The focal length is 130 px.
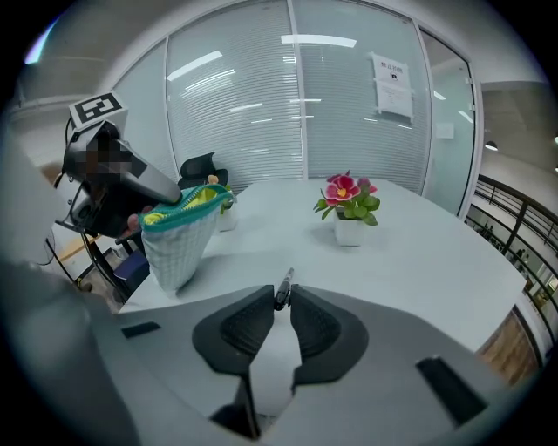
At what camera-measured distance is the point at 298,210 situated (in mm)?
452

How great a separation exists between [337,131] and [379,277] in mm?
914

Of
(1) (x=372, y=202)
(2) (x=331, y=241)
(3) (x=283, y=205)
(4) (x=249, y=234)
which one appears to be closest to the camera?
(1) (x=372, y=202)

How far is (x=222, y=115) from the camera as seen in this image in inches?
28.75

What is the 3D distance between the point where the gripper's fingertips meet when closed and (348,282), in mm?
149

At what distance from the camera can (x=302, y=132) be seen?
0.756 m

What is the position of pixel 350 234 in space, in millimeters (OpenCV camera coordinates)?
(139, 26, 249)

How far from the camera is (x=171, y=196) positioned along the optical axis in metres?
0.125

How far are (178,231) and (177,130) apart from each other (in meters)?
1.258

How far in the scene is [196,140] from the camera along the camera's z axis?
32.35 inches

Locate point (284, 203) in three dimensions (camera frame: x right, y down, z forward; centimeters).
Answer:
(1.0, -7.5, 51.8)

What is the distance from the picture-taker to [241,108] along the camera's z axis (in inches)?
27.82

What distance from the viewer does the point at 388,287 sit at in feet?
0.543

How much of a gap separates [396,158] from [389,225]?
2.832 feet

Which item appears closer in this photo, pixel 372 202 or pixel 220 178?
pixel 372 202

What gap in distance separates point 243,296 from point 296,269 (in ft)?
0.522

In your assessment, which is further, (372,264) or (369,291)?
(372,264)

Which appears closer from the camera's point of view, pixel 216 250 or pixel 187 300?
pixel 187 300

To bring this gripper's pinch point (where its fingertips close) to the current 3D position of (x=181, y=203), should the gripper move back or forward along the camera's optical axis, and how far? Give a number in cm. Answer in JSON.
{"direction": "forward", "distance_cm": 3.4}

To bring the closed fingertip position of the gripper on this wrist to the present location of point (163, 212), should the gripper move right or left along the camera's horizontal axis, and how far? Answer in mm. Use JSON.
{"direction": "left", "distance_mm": 131}

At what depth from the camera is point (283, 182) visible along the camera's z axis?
0.860 meters

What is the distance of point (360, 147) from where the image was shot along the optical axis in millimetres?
767

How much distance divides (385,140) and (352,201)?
0.976 meters

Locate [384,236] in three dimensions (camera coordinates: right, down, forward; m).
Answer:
(0.254, 0.035, 0.277)

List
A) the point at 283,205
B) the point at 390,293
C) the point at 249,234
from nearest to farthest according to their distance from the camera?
the point at 390,293 < the point at 249,234 < the point at 283,205

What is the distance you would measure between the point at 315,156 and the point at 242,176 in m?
0.542

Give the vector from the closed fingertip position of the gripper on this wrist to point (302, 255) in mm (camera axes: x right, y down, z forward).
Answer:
(49, 15, 153)
